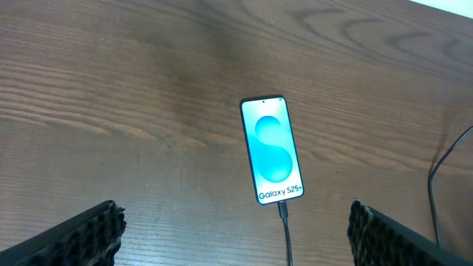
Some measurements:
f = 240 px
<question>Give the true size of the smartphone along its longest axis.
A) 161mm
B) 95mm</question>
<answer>A</answer>
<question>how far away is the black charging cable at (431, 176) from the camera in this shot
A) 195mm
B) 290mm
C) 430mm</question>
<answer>C</answer>
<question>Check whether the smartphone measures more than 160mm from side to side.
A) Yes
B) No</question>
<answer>B</answer>
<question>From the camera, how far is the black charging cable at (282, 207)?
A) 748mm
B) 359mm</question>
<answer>B</answer>
